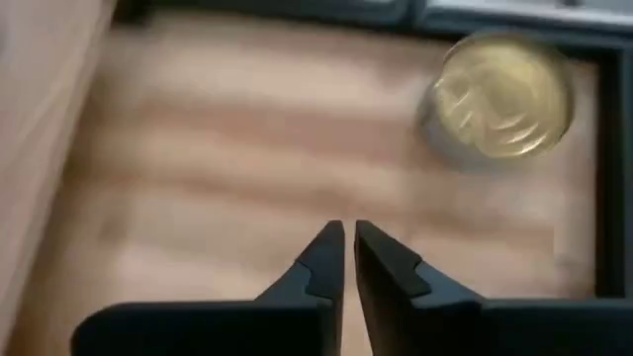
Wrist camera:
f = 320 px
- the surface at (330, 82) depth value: 23.9 centimeters.
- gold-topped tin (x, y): (499, 99)
